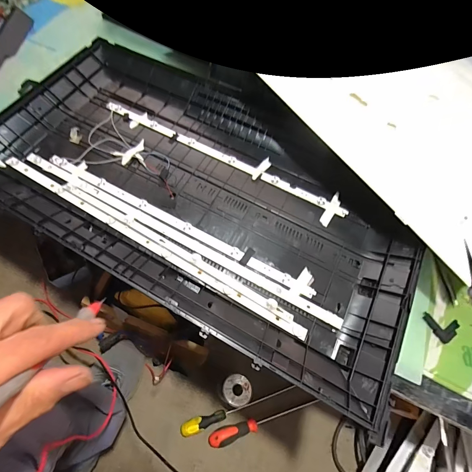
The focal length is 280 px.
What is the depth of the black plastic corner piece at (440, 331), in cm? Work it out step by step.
Endpoints: (422, 317), (459, 327)
Actual size ≈ 5.9 cm
Size in the image = √((459 - 422)² + (327 - 317)²) = 38 px
Distance = focal length · actual size / size in the image = 280 · 5.9 / 38 = 43.5 cm
